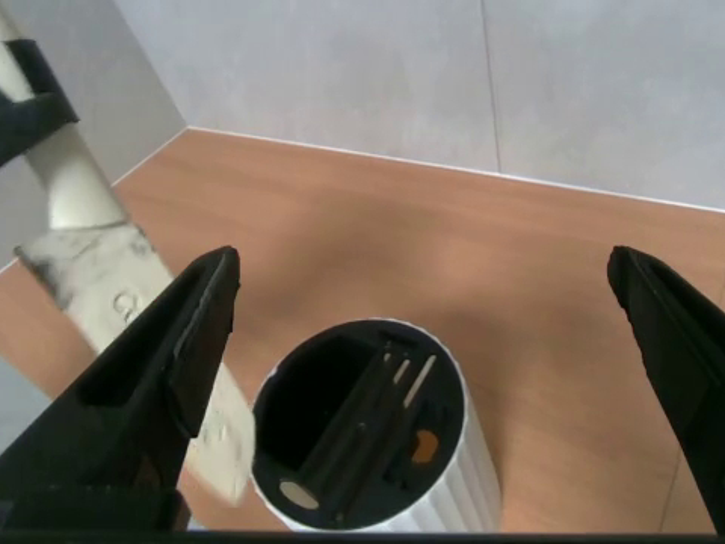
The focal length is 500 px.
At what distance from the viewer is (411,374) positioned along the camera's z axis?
32.5 centimetres

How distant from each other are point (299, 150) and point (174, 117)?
37.2cm

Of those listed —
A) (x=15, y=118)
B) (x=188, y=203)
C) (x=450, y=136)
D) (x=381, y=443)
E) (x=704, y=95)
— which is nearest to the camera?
(x=15, y=118)

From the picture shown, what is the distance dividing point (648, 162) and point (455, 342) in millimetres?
311

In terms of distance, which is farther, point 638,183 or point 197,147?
point 197,147

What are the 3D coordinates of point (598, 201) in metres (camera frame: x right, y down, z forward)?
(0.303, -0.090, 0.614)

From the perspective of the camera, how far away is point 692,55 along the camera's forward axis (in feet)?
1.51

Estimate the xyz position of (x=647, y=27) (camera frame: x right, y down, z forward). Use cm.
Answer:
(28.1, -24.1, 46.8)

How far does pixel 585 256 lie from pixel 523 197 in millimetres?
135

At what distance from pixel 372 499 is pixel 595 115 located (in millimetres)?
496

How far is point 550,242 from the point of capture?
0.60 m

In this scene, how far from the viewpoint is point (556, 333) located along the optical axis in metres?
0.54

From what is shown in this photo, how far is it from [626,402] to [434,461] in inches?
11.14

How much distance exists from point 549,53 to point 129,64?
858 mm

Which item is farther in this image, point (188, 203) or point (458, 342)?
point (188, 203)

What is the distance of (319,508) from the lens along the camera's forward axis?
11.34 inches

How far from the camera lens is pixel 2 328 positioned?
2.869ft

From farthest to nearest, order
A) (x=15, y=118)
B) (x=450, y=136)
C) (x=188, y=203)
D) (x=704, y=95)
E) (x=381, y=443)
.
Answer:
(x=188, y=203), (x=450, y=136), (x=704, y=95), (x=381, y=443), (x=15, y=118)

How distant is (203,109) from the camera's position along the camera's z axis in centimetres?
106.0

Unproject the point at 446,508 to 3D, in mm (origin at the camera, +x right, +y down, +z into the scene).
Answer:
(50, 139, 287)

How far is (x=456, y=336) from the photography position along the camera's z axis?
58.5 centimetres

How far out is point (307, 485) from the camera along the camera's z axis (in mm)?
299

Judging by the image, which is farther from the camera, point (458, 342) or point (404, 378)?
point (458, 342)
